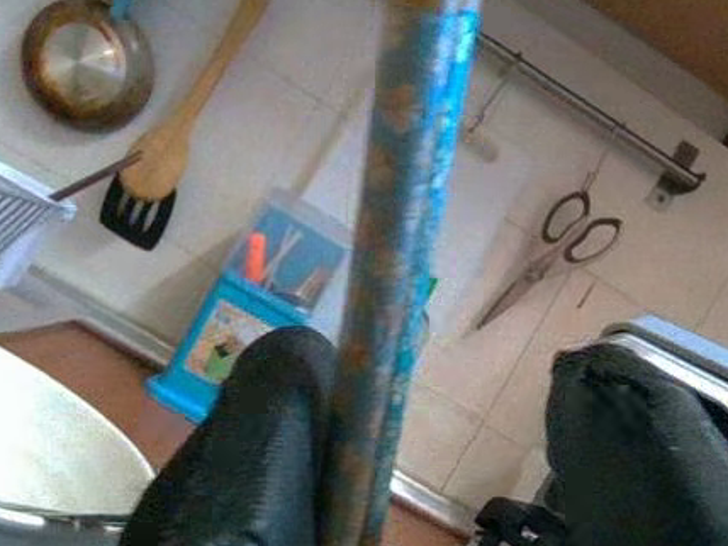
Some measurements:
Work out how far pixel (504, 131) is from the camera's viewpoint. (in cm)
79.8 centimetres
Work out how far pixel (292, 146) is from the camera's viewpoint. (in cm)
79.6 centimetres
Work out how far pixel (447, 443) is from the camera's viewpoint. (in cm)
82.9 centimetres
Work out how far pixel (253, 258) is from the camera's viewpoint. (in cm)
72.8 centimetres
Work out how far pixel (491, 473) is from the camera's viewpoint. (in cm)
83.7 centimetres
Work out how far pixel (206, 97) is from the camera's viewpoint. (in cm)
76.7 centimetres
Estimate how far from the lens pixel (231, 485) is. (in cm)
6.5 centimetres
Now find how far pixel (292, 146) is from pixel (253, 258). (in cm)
15.1 centimetres
